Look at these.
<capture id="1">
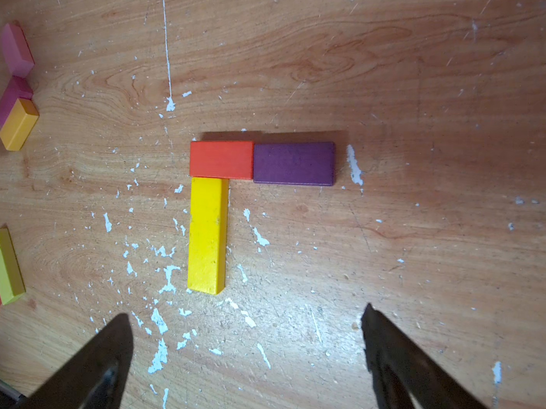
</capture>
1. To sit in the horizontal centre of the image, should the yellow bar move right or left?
right
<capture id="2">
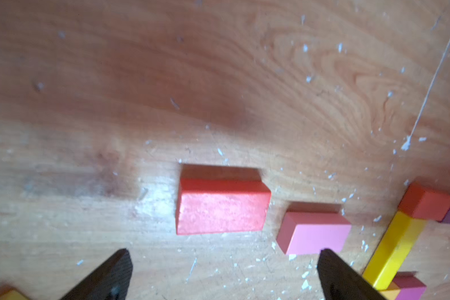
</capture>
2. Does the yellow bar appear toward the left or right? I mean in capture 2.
right
